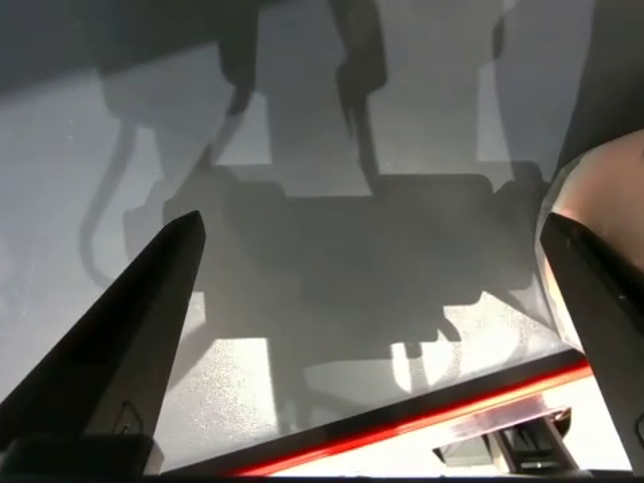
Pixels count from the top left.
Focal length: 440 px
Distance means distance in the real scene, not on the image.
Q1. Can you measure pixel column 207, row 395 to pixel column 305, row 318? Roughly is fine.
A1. Around 0.05m

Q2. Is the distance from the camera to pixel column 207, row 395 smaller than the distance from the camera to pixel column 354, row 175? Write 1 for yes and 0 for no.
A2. 0

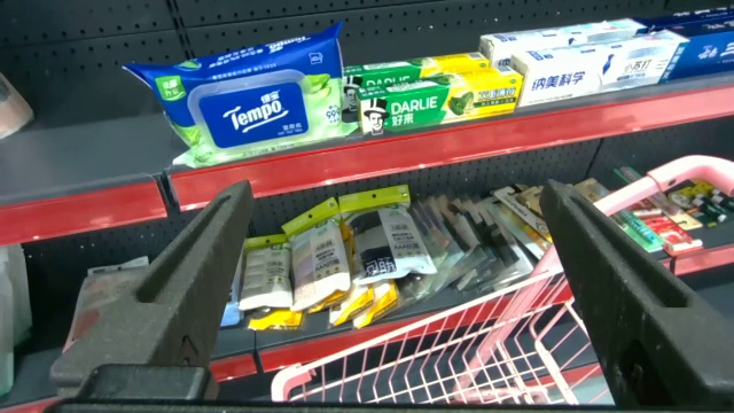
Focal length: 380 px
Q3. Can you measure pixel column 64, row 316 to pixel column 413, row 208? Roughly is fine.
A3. Around 0.73m

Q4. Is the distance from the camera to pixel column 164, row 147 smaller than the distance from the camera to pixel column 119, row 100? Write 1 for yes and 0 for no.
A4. 1

